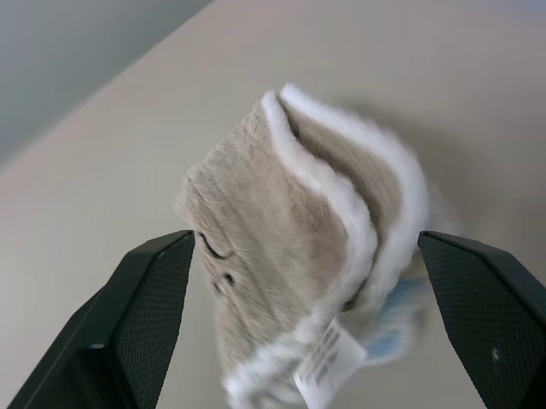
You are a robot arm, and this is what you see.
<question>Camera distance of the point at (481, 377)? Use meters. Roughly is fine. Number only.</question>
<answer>0.07</answer>
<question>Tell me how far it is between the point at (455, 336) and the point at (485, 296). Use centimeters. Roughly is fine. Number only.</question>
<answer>2</answer>
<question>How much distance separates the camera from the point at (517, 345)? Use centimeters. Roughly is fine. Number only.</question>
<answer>6</answer>
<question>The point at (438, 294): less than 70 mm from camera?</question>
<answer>no</answer>
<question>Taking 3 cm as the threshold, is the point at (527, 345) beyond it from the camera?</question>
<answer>yes</answer>
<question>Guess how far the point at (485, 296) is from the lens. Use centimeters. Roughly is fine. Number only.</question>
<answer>7</answer>
